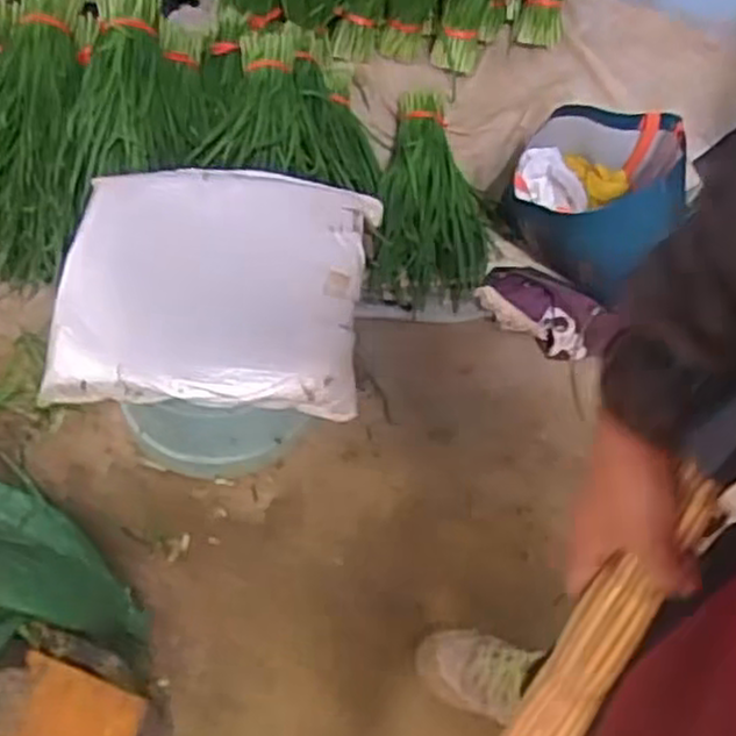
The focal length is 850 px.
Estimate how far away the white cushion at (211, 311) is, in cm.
108.8
